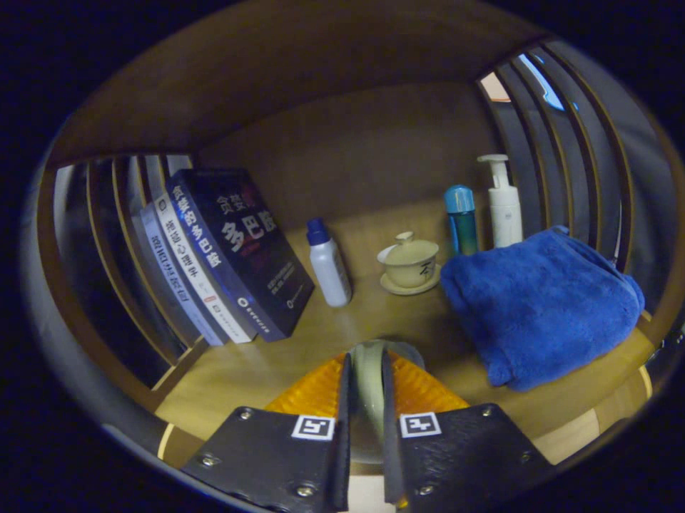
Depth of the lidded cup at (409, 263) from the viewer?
Around 266 mm.
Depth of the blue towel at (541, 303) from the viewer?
Around 128 mm.
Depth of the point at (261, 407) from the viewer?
Around 168 mm.
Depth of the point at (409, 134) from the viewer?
Around 310 mm.
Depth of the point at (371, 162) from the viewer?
Around 336 mm.
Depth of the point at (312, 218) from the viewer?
Around 381 mm.
